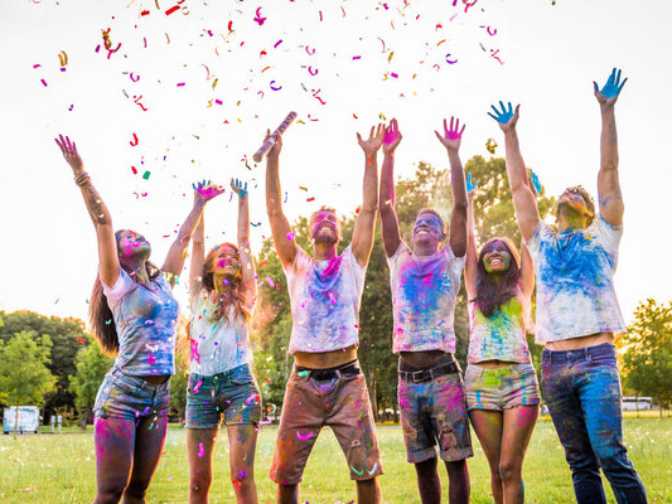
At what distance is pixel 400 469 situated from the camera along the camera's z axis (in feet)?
36.1

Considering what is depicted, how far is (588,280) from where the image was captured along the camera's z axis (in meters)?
4.95

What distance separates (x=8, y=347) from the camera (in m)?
47.3

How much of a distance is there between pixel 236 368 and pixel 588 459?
304cm

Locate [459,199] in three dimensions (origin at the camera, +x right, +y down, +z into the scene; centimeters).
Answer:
(110, -47, 572)

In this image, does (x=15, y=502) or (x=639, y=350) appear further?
(x=639, y=350)

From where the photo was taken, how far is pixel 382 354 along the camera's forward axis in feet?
94.2

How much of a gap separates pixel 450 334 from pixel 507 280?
0.80 metres

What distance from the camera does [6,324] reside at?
6989cm

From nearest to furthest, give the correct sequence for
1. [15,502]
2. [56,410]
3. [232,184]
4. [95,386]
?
[232,184] < [15,502] < [95,386] < [56,410]

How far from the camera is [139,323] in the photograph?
5.48m

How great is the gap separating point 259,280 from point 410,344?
2044 mm

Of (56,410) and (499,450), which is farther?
(56,410)

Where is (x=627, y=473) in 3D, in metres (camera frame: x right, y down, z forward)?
(2.07, 1.57, 4.54)

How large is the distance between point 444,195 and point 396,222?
24.2 metres

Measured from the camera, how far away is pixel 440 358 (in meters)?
5.45

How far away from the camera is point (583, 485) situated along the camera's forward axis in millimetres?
4885

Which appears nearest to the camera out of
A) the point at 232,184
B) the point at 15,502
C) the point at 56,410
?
the point at 232,184

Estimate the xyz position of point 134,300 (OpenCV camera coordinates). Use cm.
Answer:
(-172, 41, 555)

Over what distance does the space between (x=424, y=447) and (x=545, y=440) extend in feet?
40.6

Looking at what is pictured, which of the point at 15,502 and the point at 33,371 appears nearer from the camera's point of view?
the point at 15,502

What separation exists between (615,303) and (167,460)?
11970 millimetres

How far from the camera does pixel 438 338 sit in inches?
215
